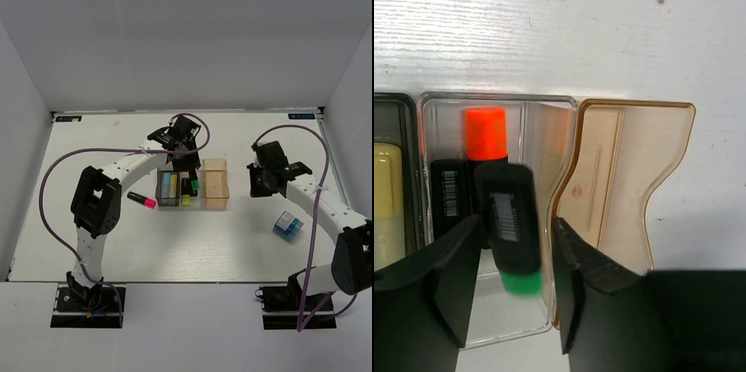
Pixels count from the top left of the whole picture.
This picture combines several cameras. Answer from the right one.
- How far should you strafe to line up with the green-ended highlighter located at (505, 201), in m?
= left 0.004
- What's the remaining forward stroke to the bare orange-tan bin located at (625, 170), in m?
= 0.100
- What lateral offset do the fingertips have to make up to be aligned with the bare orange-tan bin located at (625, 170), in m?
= right 0.091
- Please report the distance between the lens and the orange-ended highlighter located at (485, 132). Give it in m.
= 0.192
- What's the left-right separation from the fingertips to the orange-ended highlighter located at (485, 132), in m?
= left 0.021
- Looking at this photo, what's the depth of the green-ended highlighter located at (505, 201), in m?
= 0.130
